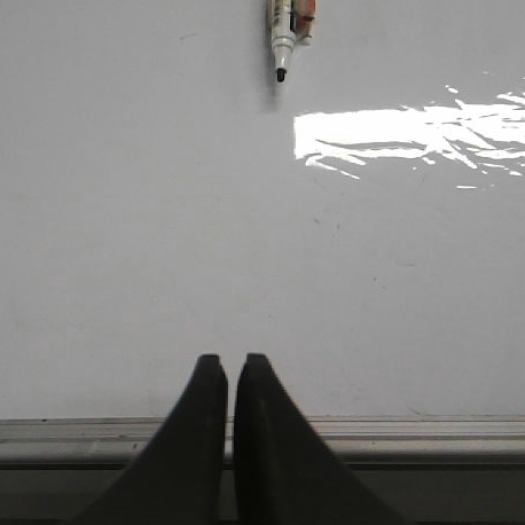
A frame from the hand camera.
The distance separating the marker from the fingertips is 27 cm.
